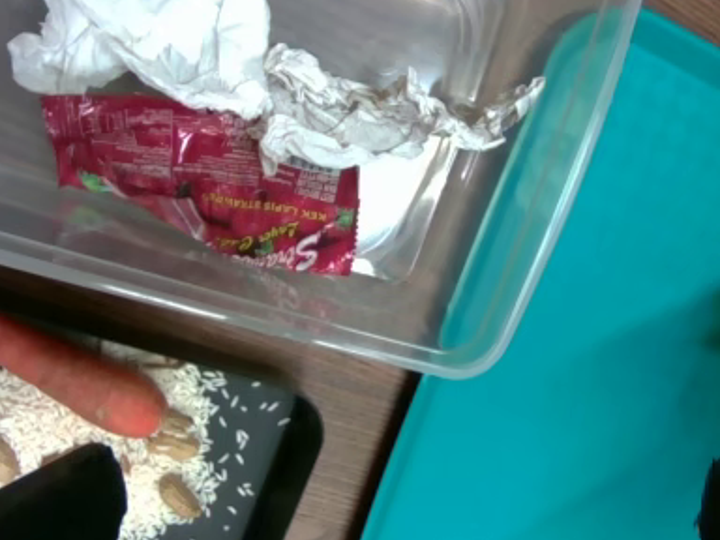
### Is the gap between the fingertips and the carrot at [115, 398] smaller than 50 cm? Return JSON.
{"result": true}

